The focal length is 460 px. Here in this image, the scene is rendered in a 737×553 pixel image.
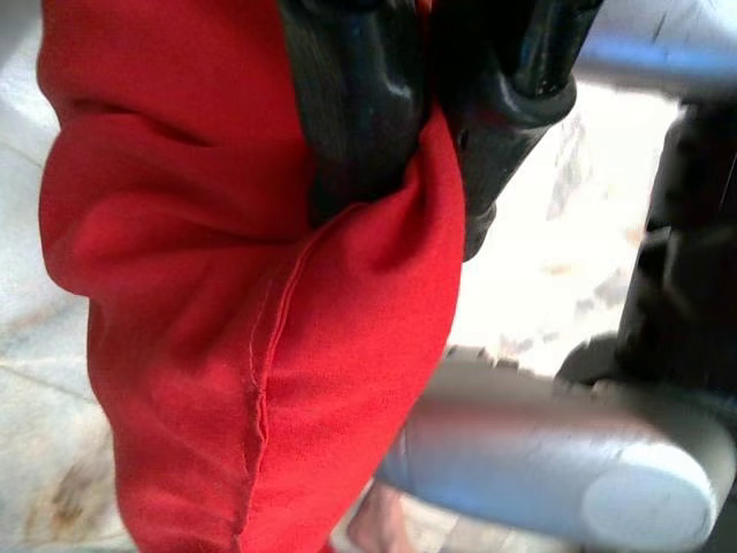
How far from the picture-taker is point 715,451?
216mm

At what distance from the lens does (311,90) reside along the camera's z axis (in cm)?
5.8

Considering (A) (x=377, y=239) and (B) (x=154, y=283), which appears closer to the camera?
(A) (x=377, y=239)

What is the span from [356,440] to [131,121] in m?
0.086

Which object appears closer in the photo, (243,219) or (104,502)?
(243,219)

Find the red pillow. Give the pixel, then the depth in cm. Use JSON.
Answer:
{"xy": [252, 347], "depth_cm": 7.0}

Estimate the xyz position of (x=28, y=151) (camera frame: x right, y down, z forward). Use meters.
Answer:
(-0.450, -0.160, 0.594)

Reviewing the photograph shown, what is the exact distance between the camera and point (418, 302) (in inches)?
2.52

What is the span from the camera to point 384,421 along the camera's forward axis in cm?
7.7

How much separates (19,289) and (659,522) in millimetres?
755

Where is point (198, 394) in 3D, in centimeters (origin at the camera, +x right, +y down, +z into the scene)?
(-3.0, 2.1, 8.0)

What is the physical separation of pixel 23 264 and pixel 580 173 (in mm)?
1053

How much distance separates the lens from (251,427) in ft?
0.247

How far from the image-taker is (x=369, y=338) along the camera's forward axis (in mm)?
65

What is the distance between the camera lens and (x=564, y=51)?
0.054 metres

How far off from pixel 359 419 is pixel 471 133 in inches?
1.86

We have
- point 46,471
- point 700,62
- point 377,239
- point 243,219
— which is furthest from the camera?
point 46,471

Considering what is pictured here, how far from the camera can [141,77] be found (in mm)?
100
